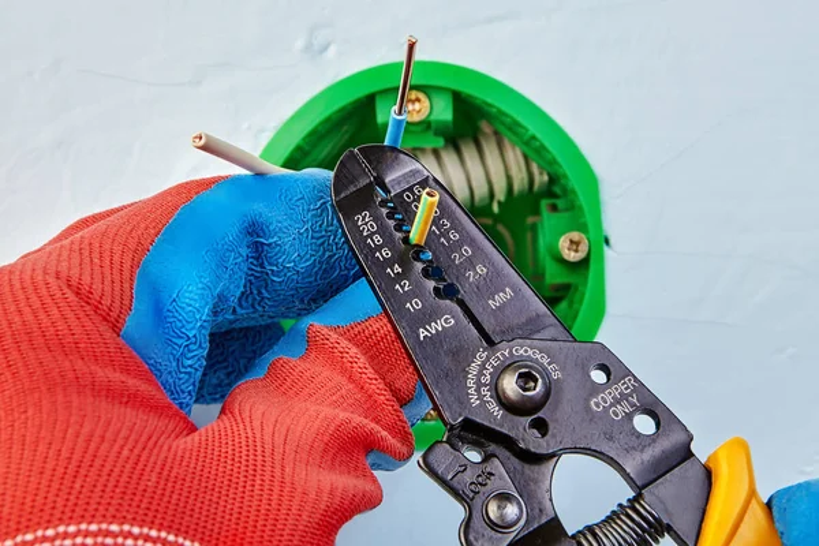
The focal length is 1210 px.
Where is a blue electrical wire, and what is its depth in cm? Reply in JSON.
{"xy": [401, 101], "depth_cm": 22.8}
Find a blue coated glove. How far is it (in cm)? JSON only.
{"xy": [245, 284], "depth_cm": 23.2}
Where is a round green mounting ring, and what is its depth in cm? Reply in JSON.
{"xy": [447, 127], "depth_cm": 28.2}
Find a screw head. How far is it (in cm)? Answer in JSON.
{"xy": [523, 388], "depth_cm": 20.6}
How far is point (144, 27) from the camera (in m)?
0.282
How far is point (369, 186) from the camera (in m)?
0.224
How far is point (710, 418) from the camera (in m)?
0.268
